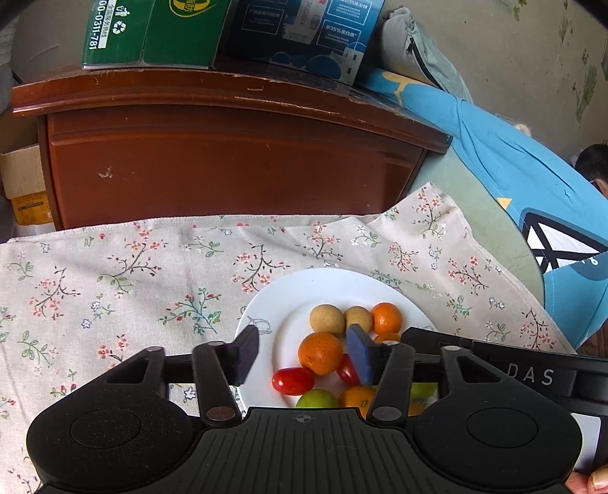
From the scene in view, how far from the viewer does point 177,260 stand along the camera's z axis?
0.246 m

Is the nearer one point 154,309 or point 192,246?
point 154,309

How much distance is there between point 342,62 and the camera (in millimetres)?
387

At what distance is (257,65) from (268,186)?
0.180 metres

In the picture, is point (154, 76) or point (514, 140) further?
point (514, 140)

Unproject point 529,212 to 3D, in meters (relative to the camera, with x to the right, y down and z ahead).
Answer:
(0.249, -0.055, 0.238)

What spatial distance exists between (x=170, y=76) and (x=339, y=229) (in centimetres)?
26.5

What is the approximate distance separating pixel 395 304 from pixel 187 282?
20.6 cm

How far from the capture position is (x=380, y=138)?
29.9 centimetres

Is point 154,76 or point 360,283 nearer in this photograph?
point 154,76

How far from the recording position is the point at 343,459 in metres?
0.046

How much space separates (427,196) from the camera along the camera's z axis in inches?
12.66

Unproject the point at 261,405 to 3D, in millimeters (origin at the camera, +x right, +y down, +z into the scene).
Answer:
(-28, 93, 165)

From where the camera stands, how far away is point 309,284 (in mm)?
266

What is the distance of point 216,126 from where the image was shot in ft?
0.728

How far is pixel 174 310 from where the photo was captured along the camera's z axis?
0.700 ft

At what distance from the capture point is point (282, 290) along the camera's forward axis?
249mm

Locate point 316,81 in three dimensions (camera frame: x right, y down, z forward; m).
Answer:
(0.014, -0.218, 0.292)

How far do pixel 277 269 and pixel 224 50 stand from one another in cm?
40.1

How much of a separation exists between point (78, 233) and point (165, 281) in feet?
0.388

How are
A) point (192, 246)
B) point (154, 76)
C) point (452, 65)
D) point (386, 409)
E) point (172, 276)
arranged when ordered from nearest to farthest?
point (386, 409)
point (154, 76)
point (172, 276)
point (192, 246)
point (452, 65)

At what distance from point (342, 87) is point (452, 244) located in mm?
255

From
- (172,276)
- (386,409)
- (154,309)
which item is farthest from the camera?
(172,276)
